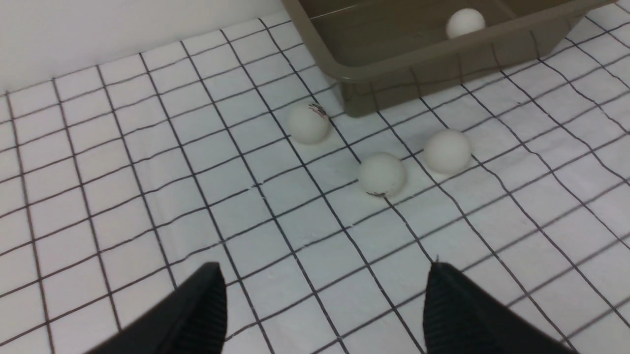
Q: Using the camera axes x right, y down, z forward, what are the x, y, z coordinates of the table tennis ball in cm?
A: (-0.7, -5.5, 41.2)
